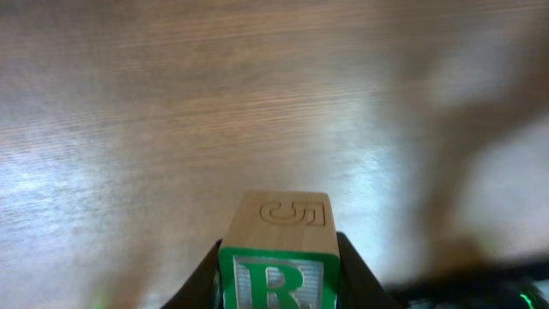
So how far away from us is point [376, 76] in this picture, in inches?
6.7 in
Of point [300, 265] and point [168, 287], which one is farther from the camera?
point [168, 287]
Point [236, 195] or point [209, 143]: which one is farther away from the camera?
point [236, 195]
Need depth of point [50, 201] from the camera. [inches]
7.3 in
Is point [463, 292] in excess of 29 in from the lens? Return a boolean.
false
Taking depth into account, what's the distance between point [50, 201] and point [300, 265], in inches?
7.7 in
